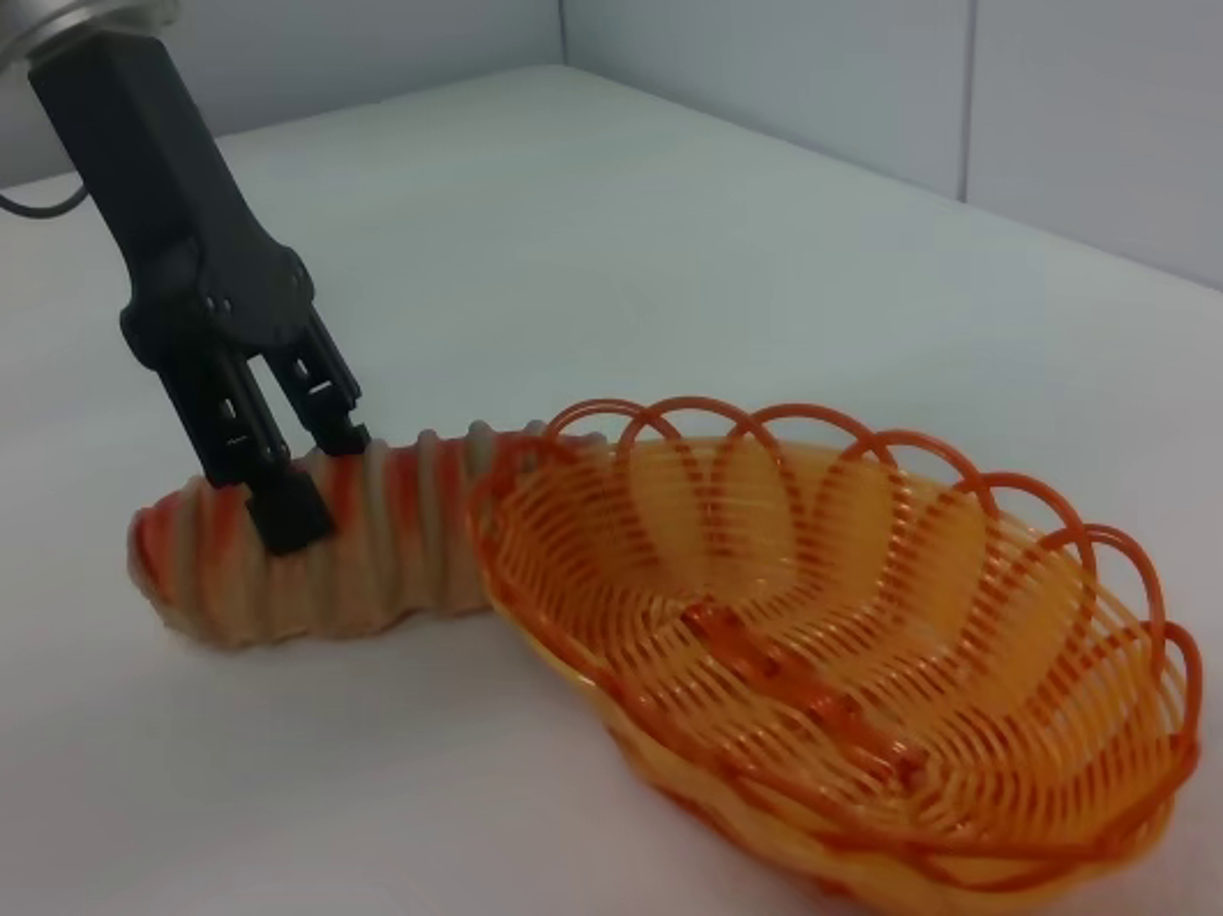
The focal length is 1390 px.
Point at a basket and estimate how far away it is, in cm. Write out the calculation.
Location: (894, 686)
Edge pixels: (485, 478), (1174, 796)
Apparent size = √((1174 - 485)² + (796 - 478)²) = 759 px
Real size ≈ 19.5 cm
Depth = focal length · real size / apparent size = 1390 · 19.5 / 759 = 35.7 cm
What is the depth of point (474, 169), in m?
0.84
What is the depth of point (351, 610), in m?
0.41
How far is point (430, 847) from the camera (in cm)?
34.3
